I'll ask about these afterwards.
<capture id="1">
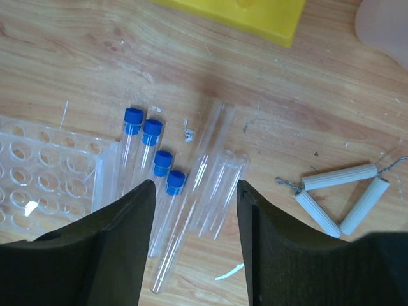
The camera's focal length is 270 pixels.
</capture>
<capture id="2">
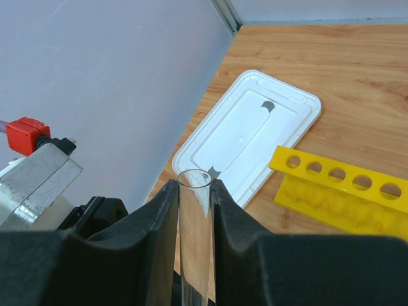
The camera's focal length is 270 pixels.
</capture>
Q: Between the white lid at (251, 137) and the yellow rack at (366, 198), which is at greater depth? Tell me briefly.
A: The white lid is the more distant one.
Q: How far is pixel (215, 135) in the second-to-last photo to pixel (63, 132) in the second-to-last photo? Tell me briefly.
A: My estimate is 11.4 cm.
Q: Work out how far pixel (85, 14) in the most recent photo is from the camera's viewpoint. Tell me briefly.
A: Pixel (85, 14) in the most recent photo sits about 49.1 cm away.
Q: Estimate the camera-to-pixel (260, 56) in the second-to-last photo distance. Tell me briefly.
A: Pixel (260, 56) in the second-to-last photo sits about 18.5 cm away.
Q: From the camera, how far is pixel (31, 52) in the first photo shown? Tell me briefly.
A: Approximately 18.8 cm.
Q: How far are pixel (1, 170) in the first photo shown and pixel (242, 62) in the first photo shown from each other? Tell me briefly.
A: Just about 20.4 cm.
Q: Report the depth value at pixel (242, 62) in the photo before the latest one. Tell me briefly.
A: Close to 18.7 cm.
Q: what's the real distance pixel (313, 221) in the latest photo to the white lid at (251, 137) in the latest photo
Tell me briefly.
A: About 20.7 cm.
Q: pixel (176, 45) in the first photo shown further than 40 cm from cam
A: No.
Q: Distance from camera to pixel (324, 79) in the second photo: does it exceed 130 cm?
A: No.
